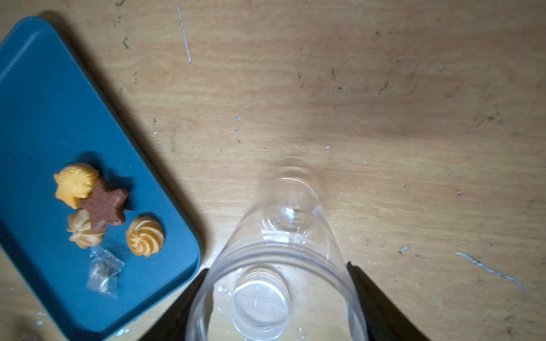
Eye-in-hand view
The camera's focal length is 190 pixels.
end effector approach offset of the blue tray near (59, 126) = 0.15 m
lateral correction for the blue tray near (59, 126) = left: 0.25 m
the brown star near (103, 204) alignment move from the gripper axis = left: 0.18 m; down: 0.03 m
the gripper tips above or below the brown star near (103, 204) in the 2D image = below
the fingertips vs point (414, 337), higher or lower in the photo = higher
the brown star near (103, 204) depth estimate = 0.20 m
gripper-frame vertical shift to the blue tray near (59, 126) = up: 0.03 m
